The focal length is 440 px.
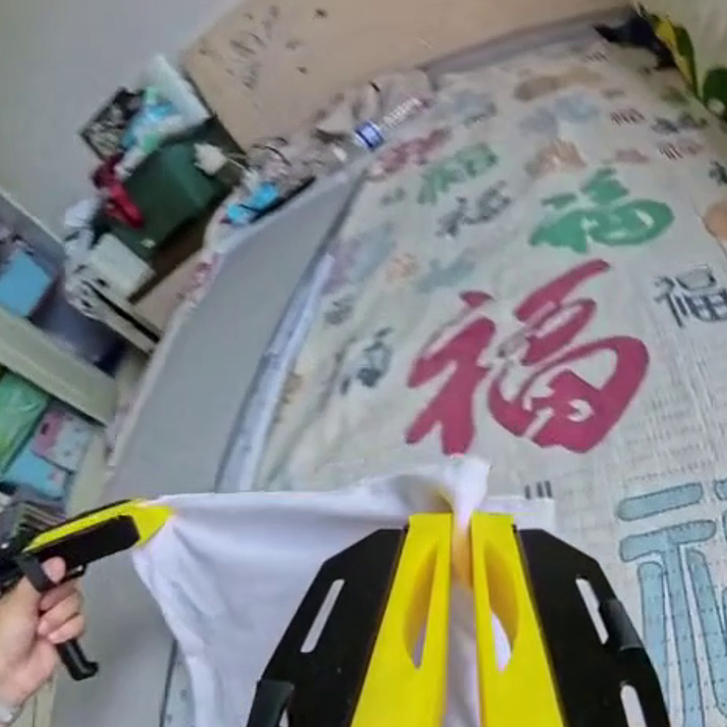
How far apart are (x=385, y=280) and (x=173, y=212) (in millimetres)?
1570

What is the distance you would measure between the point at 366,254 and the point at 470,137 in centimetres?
40.3

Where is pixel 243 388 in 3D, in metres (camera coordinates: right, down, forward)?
(-0.215, 0.036, 0.802)

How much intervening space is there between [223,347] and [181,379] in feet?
0.507

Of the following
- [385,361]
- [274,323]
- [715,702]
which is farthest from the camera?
[274,323]

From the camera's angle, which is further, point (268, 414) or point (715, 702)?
point (268, 414)

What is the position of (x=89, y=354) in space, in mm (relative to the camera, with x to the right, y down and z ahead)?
(-1837, -193, 2817)

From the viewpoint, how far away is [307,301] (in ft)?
2.814

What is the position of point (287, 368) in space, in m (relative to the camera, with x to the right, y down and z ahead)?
(-0.125, 0.004, 0.748)

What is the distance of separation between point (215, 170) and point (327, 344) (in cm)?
154.9

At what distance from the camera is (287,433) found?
63.9cm

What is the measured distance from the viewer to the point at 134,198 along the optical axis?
185.4 cm

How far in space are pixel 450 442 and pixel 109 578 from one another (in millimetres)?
779

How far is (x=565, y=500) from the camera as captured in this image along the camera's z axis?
0.283 metres

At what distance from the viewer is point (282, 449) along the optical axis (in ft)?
2.044

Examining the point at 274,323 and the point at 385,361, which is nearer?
the point at 385,361

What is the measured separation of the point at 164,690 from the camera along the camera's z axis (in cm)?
49.2

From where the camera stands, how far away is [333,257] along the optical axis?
92.1cm

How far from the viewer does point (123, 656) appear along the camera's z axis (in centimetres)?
59.8

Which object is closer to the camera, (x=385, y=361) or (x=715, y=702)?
(x=715, y=702)

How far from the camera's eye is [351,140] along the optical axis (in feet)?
4.304

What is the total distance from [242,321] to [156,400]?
309 millimetres

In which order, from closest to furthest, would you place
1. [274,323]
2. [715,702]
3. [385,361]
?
1. [715,702]
2. [385,361]
3. [274,323]
